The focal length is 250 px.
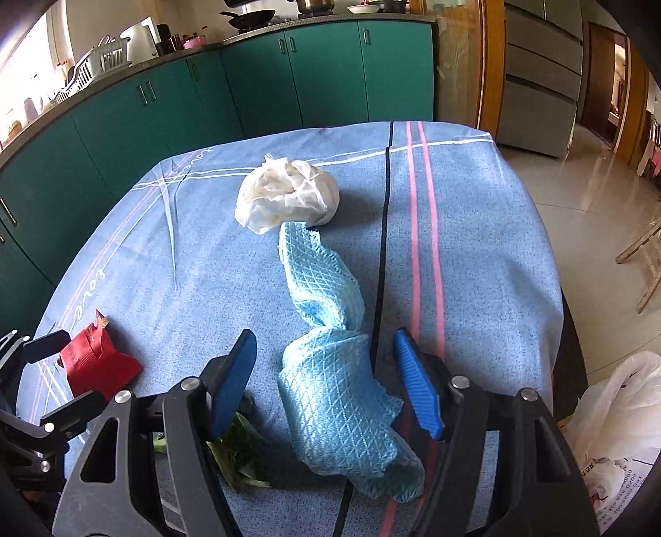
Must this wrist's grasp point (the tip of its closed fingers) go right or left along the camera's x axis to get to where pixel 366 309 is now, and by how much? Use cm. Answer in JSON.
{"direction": "right", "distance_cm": 2.0}

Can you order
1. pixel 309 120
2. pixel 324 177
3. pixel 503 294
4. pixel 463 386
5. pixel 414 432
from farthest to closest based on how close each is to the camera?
pixel 309 120 → pixel 324 177 → pixel 503 294 → pixel 414 432 → pixel 463 386

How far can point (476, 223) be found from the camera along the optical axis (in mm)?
155

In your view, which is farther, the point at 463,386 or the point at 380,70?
the point at 380,70

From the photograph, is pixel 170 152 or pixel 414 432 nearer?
pixel 414 432

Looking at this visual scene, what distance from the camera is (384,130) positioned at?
0.873ft

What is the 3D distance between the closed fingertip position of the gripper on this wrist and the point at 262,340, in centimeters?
3.7

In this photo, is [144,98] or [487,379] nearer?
[487,379]

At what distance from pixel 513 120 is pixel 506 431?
171.1cm

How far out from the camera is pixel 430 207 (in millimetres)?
171

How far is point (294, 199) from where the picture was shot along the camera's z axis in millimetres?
157

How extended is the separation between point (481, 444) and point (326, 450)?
4.9 centimetres

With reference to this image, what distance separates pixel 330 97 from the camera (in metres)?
1.294

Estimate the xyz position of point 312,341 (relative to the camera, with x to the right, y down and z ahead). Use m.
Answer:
(-0.006, 0.029, 0.096)

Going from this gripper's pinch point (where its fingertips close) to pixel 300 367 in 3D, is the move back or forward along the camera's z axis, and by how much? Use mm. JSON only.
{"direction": "back", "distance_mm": 42}

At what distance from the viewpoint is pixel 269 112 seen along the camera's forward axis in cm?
139.4

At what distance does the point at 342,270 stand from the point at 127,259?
23.0cm

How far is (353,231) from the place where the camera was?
0.175 m

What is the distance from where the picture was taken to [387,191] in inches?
7.54

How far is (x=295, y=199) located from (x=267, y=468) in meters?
0.153

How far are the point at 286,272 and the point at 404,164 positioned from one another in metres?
0.149

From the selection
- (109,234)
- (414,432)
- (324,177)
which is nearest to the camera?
(414,432)

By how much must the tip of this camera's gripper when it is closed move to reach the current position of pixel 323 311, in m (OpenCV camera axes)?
(-0.003, -0.018, -0.020)

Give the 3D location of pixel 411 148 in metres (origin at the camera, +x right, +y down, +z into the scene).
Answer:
(0.076, -0.108, 0.205)

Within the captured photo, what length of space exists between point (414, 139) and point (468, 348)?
20.4 cm

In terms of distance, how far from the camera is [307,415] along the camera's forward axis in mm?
77

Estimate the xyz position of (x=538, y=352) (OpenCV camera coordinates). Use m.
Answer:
(0.112, 0.045, 0.094)
